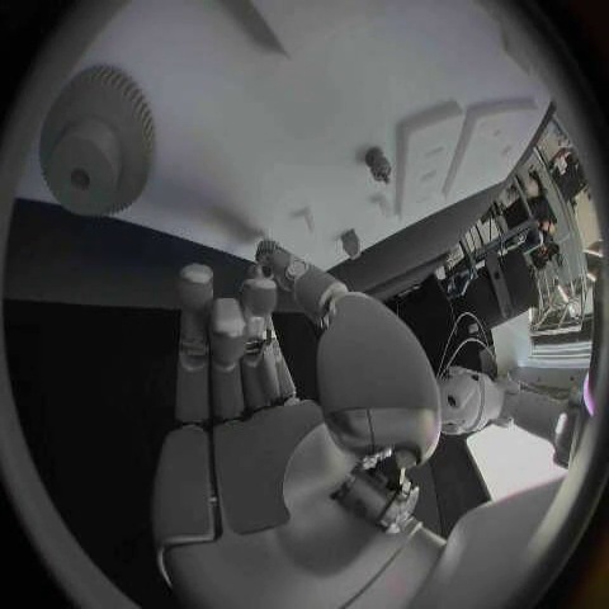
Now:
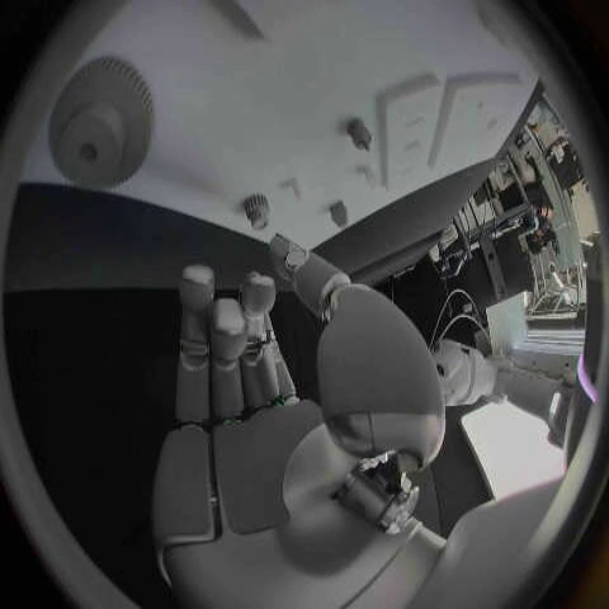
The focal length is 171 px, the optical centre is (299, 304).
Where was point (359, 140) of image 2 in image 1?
[378, 171]
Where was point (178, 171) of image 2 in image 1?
[183, 198]
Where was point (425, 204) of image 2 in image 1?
[435, 229]
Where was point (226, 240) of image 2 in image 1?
[234, 266]
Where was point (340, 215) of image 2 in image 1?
[351, 243]
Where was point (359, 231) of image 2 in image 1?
[368, 256]
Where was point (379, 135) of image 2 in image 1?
[398, 165]
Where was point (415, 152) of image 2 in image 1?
[431, 181]
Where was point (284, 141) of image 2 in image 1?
[299, 170]
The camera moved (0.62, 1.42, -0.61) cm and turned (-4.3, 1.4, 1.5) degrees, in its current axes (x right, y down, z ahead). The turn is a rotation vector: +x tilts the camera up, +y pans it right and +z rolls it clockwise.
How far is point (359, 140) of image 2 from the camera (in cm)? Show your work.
Match in image 1: (378, 171)
Lens distortion: too large to triangulate
Depth by eye ≈ 9.5 cm
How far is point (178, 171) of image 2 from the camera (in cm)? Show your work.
Match in image 1: (183, 198)
Lens distortion: too large to triangulate
Depth by eye ≈ 8.2 cm
